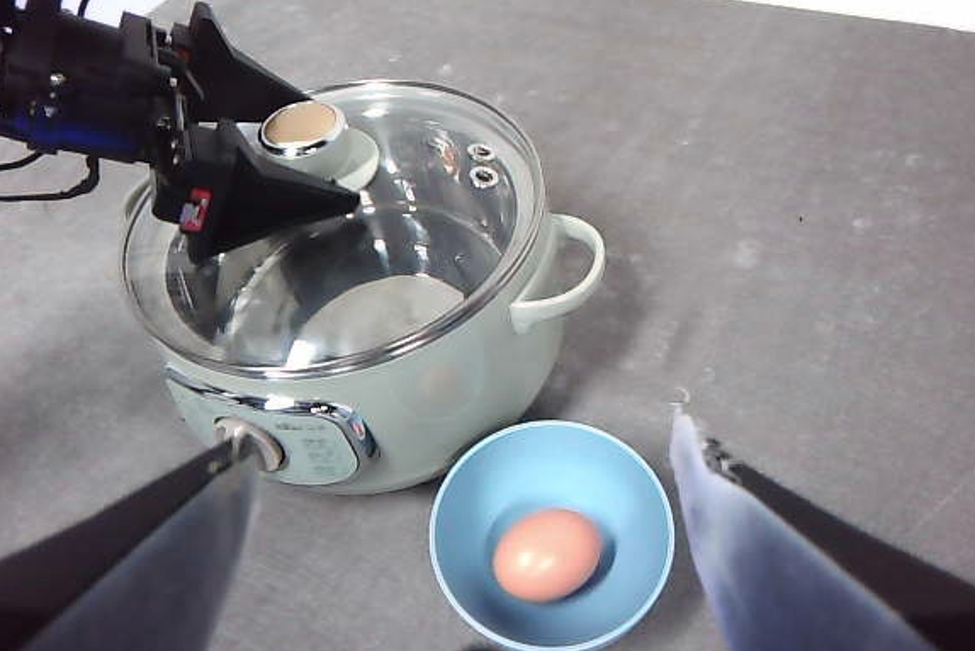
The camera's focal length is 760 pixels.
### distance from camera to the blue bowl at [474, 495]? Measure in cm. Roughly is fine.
42 centimeters from the camera.

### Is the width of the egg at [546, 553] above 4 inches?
No.

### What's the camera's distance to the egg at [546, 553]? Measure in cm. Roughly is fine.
Maybe 38 centimeters.

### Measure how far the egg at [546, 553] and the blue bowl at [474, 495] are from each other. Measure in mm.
It's about 52 millimeters.

